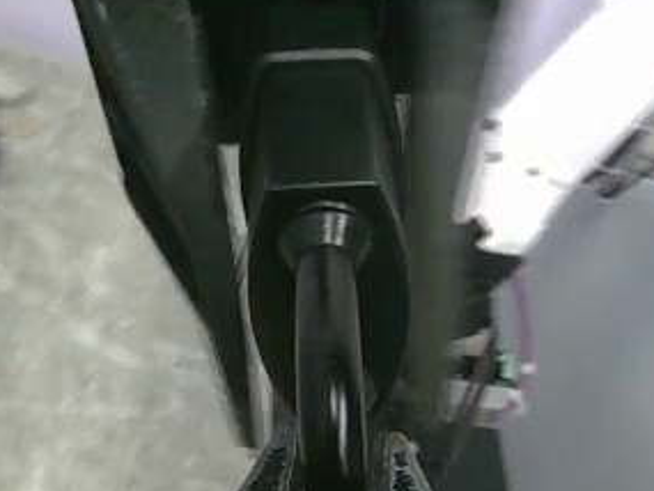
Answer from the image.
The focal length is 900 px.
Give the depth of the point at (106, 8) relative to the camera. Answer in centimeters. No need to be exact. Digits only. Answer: 15
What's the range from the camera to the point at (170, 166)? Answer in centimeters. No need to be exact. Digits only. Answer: 16
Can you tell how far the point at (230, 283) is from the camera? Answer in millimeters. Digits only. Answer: 164
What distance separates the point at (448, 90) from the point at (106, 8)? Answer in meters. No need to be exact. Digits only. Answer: 0.06
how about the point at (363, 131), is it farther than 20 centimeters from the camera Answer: No.
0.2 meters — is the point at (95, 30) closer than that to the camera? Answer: Yes.
